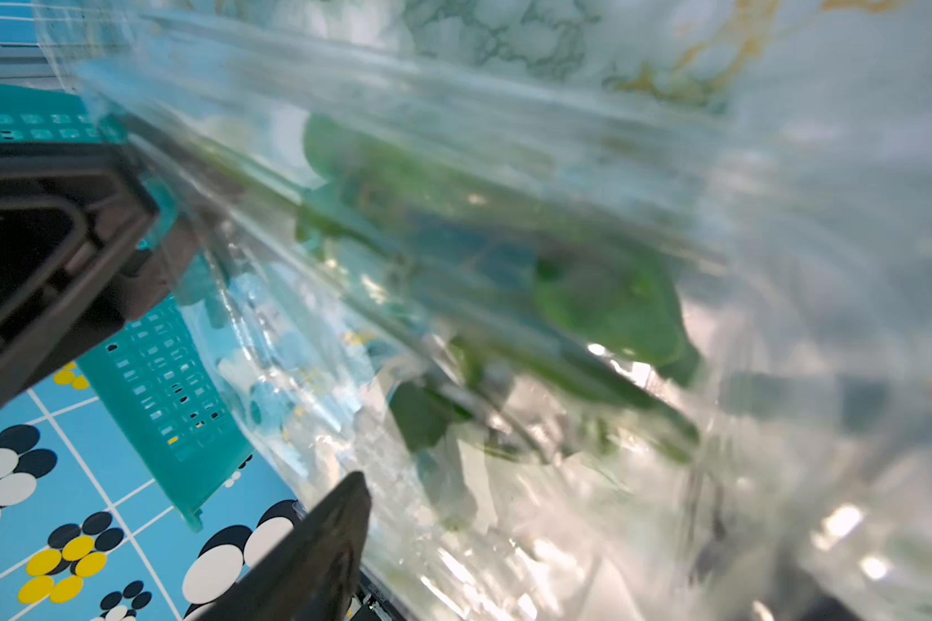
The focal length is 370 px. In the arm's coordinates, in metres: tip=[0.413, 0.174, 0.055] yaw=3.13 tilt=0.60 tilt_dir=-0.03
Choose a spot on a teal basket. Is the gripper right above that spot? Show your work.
Teal basket: at (145, 373)
Spot straight below the gripper: (587, 389)
Offset right in the picture: about -0.302 m
Offset up in the picture: about -0.089 m, after correcting for the viewing angle (in raw pixels, the point is above the landing spot)
Picture right, in the arm's axes = (cos(yaw), sin(yaw)) = (cos(3.13), sin(3.13)) = (-1.000, 0.012)
Picture up, in the arm's axes = (-sin(yaw), cos(yaw)) = (-0.012, -1.000)
Move = offset right * picture right + offset up * picture up = -0.302 * (-1.000, 0.012) + (-0.089) * (-0.012, -1.000) = (0.303, 0.085) m
Target = tip + move = (0.413, 0.174) + (0.303, 0.085) = (0.716, 0.259) m
Distance to move = sqrt(0.303^2 + 0.085^2) = 0.315 m
Lined up (within 0.02 m)? 0.315 >= 0.02, so no
